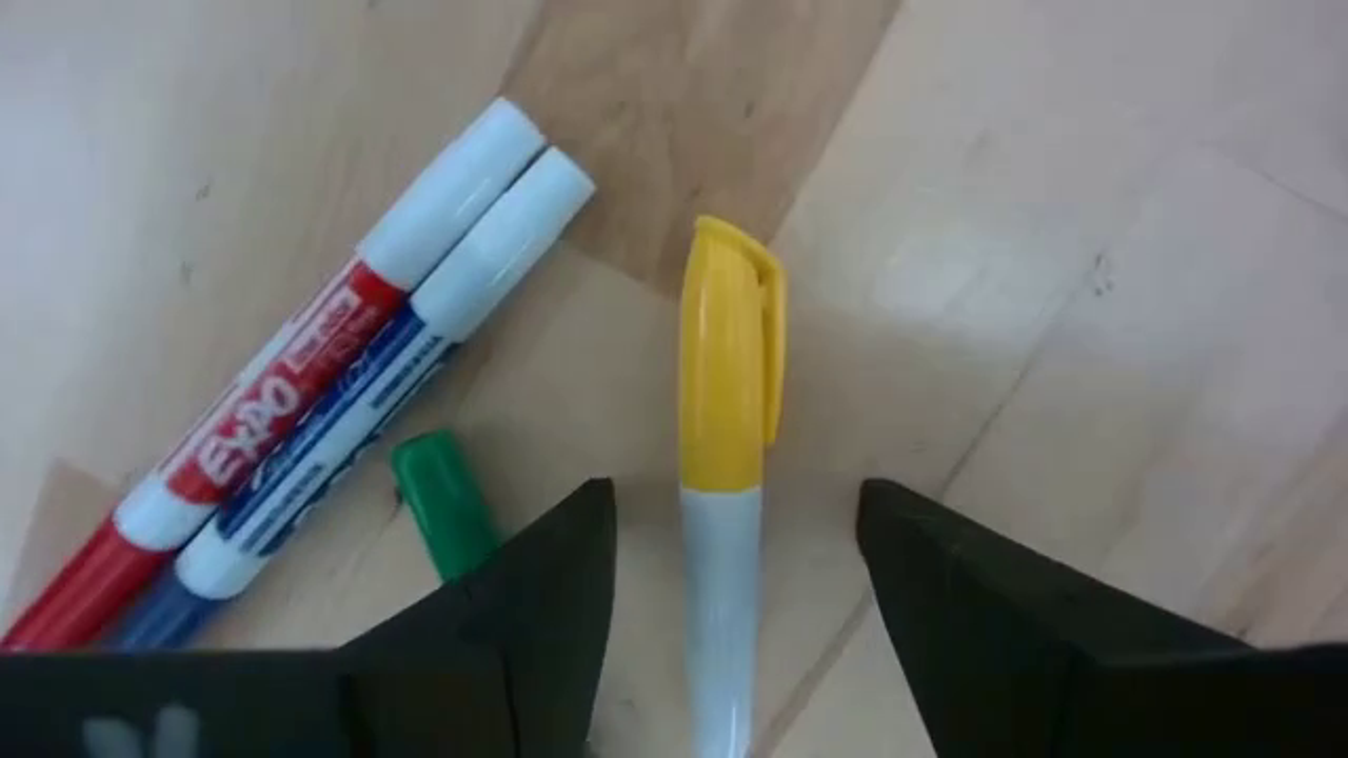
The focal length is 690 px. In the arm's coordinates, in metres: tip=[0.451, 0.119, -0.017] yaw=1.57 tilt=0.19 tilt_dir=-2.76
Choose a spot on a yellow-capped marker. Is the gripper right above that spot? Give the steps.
Yellow-capped marker: pixel (725, 441)
Going straight down, the gripper lands at: (743, 498)
Offset right in the image ≈ -0.003 m
Offset up in the image ≈ 0.013 m
Image right, in the arm's axes = (cos(yaw), sin(yaw)) = (cos(1.57), sin(1.57)) = (0.001, 1.000)
Image up, in the arm's axes = (-sin(yaw), cos(yaw)) = (-1.000, 0.001)
Move = offset right × image right + offset up × image up = -0.003 × (0.001, 1.000) + 0.013 × (-1.000, 0.001) = (-0.013, -0.003) m
Goal = tip + move = (0.451, 0.119) + (-0.013, -0.003) = (0.438, 0.116) m
Length of the move = √((-0.013)² + (-0.003)²) = 0.013 m
Lined up (within 0.02 m)? 0.013 < 0.02, so yes
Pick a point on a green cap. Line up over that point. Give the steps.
Green cap: pixel (441, 502)
Going straight down, the gripper lands at: (743, 498)
Offset right in the image ≈ -0.044 m
Offset up in the image ≈ 0.002 m
Image right, in the arm's axes = (cos(yaw), sin(yaw)) = (cos(1.57), sin(1.57)) = (0.001, 1.000)
Image up, in the arm's axes = (-sin(yaw), cos(yaw)) = (-1.000, 0.001)
Move = offset right × image right + offset up × image up = -0.044 × (0.001, 1.000) + 0.002 × (-1.000, 0.001) = (-0.002, -0.044) m
Goal = tip + move = (0.451, 0.119) + (-0.002, -0.044) = (0.449, 0.075) m
Length of the move = √((-0.002)² + (-0.044)²) = 0.044 m
Lined up before the move (within 0.02 m)? 0.044 ≥ 0.02, so no
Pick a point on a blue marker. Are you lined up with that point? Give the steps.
Blue marker: pixel (361, 430)
Going straight down, the gripper lands at: (743, 498)
Offset right in the image ≈ -0.055 m
Offset up in the image ≈ 0.013 m
Image right, in the arm's axes = (cos(yaw), sin(yaw)) = (cos(1.57), sin(1.57)) = (0.001, 1.000)
Image up, in the arm's axes = (-sin(yaw), cos(yaw)) = (-1.000, 0.001)
Move = offset right × image right + offset up × image up = -0.055 × (0.001, 1.000) + 0.013 × (-1.000, 0.001) = (-0.013, -0.055) m
Goal = tip + move = (0.451, 0.119) + (-0.013, -0.055) = (0.438, 0.064) m
Length of the move = √((-0.013)² + (-0.055)²) = 0.057 m
Lined up (within 0.02 m)? 0.057 ≥ 0.02, so no
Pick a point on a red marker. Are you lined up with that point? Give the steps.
Red marker: pixel (283, 388)
Going straight down, the gripper lands at: (743, 498)
Offset right in the image ≈ -0.065 m
Offset up in the image ≈ 0.019 m
Image right, in the arm's axes = (cos(yaw), sin(yaw)) = (cos(1.57), sin(1.57)) = (0.001, 1.000)
Image up, in the arm's axes = (-sin(yaw), cos(yaw)) = (-1.000, 0.001)
Move = offset right × image right + offset up × image up = -0.065 × (0.001, 1.000) + 0.019 × (-1.000, 0.001) = (-0.019, -0.065) m
Goal = tip + move = (0.451, 0.119) + (-0.019, -0.065) = (0.432, 0.054) m
Length of the move = √((-0.019)² + (-0.065)²) = 0.068 m
Lined up (within 0.02 m)? 0.068 ≥ 0.02, so no
